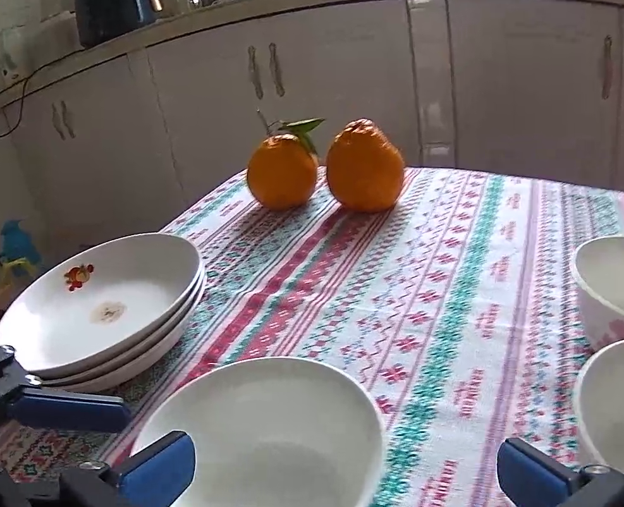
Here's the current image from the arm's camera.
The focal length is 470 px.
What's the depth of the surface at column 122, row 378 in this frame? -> approx. 0.284m
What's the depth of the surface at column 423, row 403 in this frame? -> approx. 0.252m
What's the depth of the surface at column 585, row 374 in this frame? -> approx. 0.181m
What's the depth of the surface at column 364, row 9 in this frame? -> approx. 0.967m
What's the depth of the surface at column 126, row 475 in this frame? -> approx. 0.091m
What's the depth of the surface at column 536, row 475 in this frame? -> approx. 0.093m
